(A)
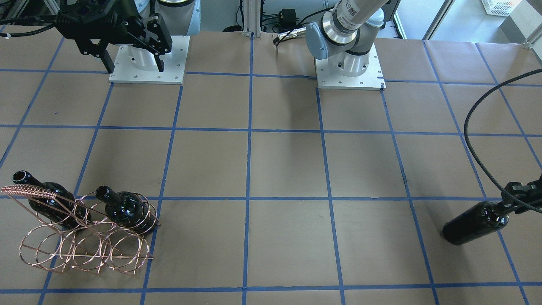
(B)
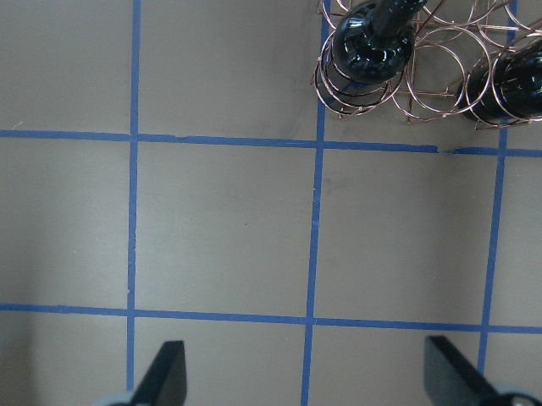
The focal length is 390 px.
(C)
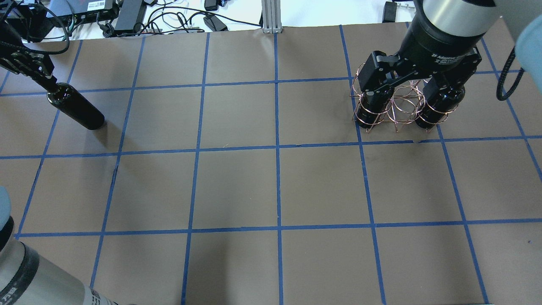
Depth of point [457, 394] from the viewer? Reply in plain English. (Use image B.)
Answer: The camera is 0.12 m from point [457, 394].
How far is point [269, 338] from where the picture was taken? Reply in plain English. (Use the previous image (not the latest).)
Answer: Somewhere near 0.54 m.
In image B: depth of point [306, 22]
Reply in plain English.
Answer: I'd say 0.50 m.
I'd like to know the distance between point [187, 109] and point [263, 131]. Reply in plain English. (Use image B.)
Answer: About 0.10 m.
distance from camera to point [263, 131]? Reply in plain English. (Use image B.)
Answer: Close to 0.51 m.
